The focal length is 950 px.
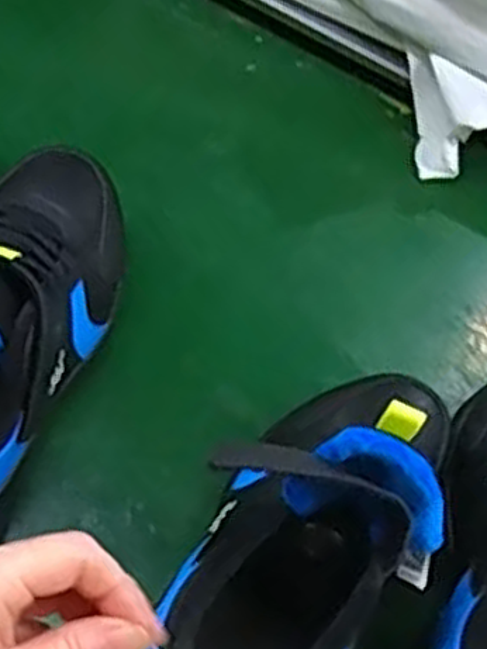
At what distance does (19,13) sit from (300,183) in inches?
9.41

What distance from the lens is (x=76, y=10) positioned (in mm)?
717

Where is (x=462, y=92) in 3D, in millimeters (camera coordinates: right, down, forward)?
(158, -168, 733)

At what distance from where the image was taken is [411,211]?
0.73 m

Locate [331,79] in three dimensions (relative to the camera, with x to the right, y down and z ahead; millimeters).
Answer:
(67, -191, 780)

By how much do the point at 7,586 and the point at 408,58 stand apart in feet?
1.82

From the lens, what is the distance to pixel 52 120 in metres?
0.67

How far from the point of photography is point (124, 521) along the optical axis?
52.1 cm

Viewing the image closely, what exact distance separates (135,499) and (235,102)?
1.093ft

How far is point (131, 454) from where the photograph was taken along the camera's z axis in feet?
1.79

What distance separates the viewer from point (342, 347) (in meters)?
0.65

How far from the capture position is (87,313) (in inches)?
21.16

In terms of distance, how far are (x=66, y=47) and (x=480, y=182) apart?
1.063 ft

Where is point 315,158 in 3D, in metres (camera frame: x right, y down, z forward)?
(0.052, -0.122, 0.731)

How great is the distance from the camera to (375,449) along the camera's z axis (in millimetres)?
418

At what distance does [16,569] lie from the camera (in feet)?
1.02
